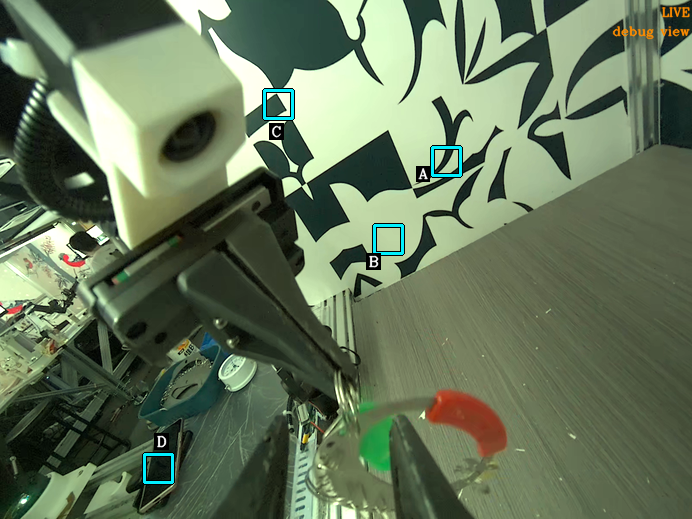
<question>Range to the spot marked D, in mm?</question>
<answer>604 mm</answer>
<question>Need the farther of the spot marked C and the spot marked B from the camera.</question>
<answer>the spot marked B</answer>
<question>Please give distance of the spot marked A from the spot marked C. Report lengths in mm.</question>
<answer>380 mm</answer>
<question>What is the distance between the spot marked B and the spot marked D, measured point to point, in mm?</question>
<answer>697 mm</answer>
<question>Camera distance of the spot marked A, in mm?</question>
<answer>661 mm</answer>
